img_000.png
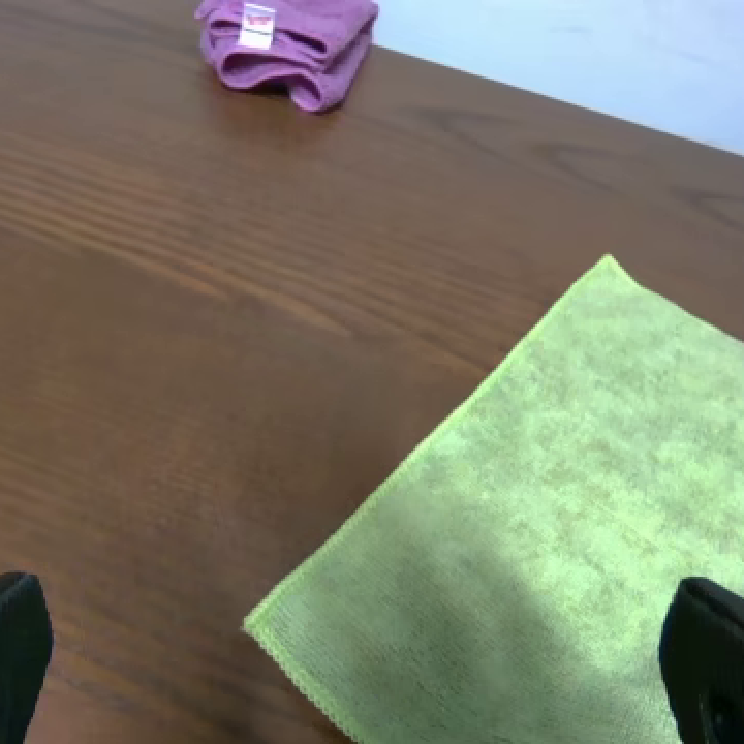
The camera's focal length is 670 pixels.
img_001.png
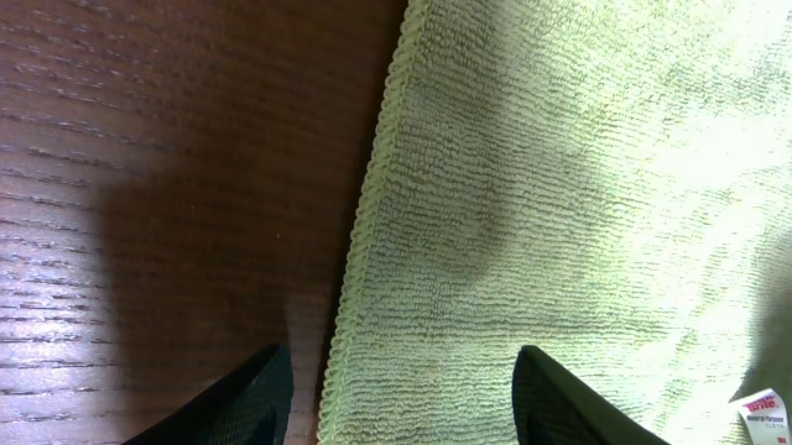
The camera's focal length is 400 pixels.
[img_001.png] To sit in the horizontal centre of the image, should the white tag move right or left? left
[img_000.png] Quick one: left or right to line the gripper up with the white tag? left
